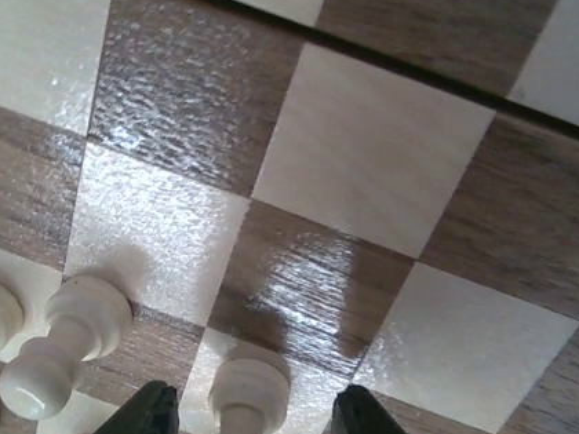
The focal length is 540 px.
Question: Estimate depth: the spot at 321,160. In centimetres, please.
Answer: 8.9 cm

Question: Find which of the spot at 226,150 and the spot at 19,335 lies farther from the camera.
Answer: The spot at 19,335

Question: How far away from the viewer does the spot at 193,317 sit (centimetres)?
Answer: 10.6 cm

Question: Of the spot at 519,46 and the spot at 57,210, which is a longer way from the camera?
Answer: The spot at 57,210

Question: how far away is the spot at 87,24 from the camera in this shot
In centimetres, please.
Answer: 8.4 cm

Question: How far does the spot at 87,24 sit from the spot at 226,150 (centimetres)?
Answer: 3.0 cm

